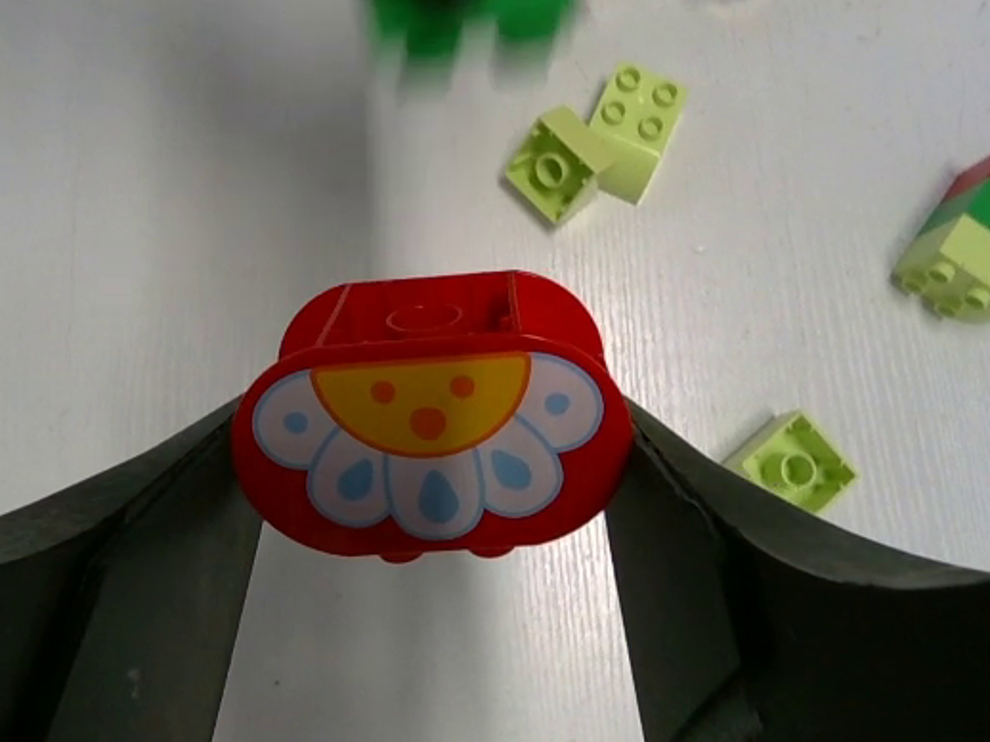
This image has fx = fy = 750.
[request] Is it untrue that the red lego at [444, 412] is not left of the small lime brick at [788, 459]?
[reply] Yes
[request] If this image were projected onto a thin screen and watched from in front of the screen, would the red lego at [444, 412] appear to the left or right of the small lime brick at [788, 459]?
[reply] Left
